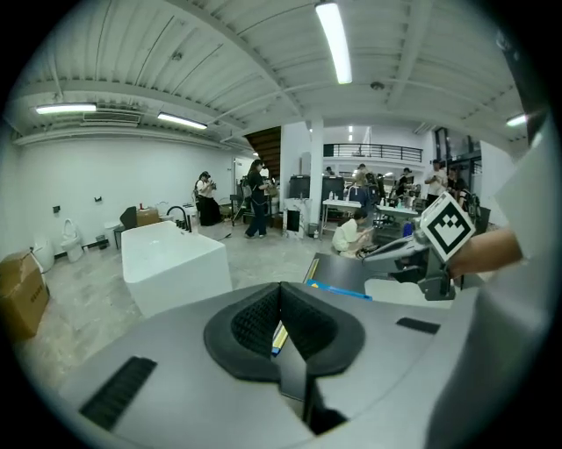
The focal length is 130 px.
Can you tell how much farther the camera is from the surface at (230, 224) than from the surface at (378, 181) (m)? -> 1.14
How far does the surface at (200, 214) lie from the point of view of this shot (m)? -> 3.22
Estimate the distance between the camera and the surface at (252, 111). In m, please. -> 2.57
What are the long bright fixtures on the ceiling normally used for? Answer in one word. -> Lighting
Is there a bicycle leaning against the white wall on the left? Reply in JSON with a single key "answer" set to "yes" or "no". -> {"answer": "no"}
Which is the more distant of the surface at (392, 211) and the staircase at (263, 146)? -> staircase at (263, 146)
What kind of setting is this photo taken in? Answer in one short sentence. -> It is a large indoor workspace with white walls and several people in it.
